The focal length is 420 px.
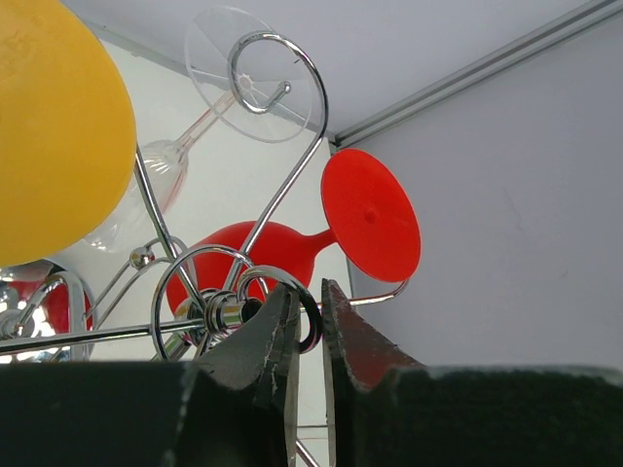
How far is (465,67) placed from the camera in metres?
0.744

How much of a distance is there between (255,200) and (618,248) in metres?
0.528

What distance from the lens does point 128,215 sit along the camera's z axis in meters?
0.488

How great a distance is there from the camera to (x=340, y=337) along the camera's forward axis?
0.298 ft

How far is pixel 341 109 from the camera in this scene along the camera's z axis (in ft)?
2.709

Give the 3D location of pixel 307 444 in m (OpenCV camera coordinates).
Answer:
(-0.006, 0.303, 0.602)

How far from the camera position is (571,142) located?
631mm

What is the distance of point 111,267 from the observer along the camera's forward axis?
47.2cm

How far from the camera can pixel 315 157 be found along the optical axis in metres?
0.841

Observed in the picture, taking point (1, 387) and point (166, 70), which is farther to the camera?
point (166, 70)

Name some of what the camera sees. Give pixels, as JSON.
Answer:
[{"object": "clear glass", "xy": [242, 70]}, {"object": "rack", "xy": [225, 311]}]

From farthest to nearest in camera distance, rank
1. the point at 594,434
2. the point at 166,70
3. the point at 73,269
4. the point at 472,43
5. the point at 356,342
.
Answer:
the point at 472,43 → the point at 166,70 → the point at 73,269 → the point at 356,342 → the point at 594,434

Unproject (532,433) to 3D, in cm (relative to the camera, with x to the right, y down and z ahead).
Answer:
(1.6, 1.4, 3.0)

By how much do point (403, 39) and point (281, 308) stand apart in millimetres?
663

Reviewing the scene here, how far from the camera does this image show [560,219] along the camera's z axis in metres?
0.624

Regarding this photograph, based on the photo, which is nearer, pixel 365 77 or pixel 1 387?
pixel 1 387

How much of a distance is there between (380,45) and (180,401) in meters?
0.723

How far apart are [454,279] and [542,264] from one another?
0.141 m
